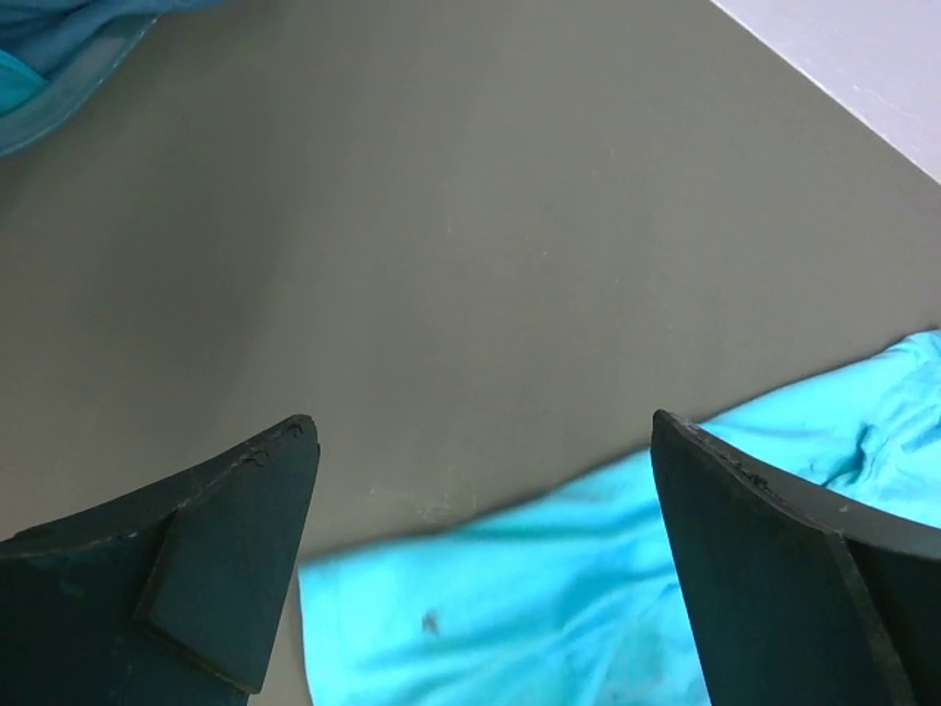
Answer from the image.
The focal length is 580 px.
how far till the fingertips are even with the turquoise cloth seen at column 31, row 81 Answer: 117 millimeters
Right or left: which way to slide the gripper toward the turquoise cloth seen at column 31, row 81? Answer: Left
